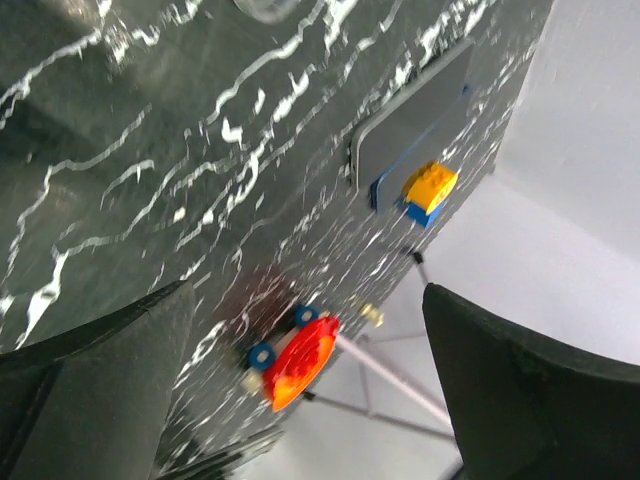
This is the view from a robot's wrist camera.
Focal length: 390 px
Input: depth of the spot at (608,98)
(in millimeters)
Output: Its depth is about 522 millimeters.
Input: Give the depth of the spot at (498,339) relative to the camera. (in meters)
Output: That's 0.091 meters.
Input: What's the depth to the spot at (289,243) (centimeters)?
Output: Roughly 31.1 centimeters from the viewpoint.
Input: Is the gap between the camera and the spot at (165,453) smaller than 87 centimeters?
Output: Yes
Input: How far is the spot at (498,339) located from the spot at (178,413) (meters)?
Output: Looks like 0.334 meters.
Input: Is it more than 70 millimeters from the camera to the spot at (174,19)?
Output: Yes
